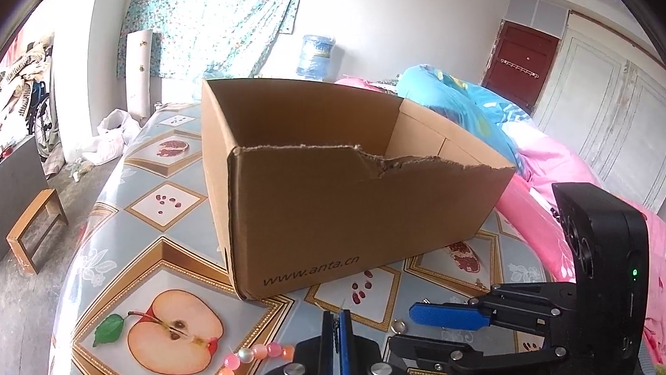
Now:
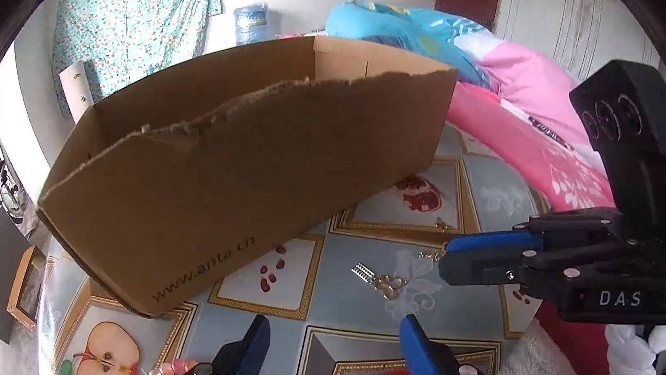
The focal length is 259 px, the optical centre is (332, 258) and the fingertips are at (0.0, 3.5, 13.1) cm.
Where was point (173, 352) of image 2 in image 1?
[264, 337]
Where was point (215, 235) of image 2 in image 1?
[339, 247]
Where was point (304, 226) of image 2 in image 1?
[387, 261]
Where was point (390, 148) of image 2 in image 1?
[458, 218]
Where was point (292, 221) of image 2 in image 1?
[384, 254]
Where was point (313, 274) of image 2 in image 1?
[393, 299]
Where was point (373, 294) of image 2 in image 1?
[434, 323]
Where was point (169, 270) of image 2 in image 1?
[294, 262]
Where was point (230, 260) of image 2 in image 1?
[334, 270]
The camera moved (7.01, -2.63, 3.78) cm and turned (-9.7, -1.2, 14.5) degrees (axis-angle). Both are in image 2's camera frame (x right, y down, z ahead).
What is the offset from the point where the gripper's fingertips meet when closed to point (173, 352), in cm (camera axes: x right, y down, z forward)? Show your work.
In image 1: (264, 337)
Lens distortion: too large to triangulate
Estimated depth ≈ 13.3 cm
Right of the camera ≈ -10.1 cm
Down from the camera ≈ 6.0 cm
Offset = (right, down, depth) − fingertips = (-10.1, 6.0, 13.3) − (0.0, 3.5, 13.1) = (-10.1, 2.5, 0.2) cm
Between the fingers? no
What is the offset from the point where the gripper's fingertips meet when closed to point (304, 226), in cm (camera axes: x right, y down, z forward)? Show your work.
In image 1: (387, 261)
Lens distortion: small
With the camera's turn undone = (387, 261) rotated by (9.7, 1.2, -14.5) degrees = (387, 202)
Shift in x = 387 − 304 = 83 px
Pixels from centre = 387 − 332 = 55 px
Depth = (focal length × move right − pixels from centre × move ahead) ÷ shift = (259 × 7.01 − 55 × 3.78) ÷ 83 = (1815.59 − 207.9) ÷ 83 = 1607.69 ÷ 83 = 19.4 cm
Right of the camera = (x − centre x) × depth ÷ focal length = (304 − 332) × 19.4 ÷ 259 = -2.1 cm
Down from the camera = (y − centre y) × depth ÷ focal length = (226 − 258) × 19.4 ÷ 259 = -2.4 cm
Offset = (right, down, depth) − fingertips = (-2.1, -2.4, 19.4) − (0.0, 3.5, 13.1) = (-2.1, -5.9, 6.3) cm
Between the fingers? no
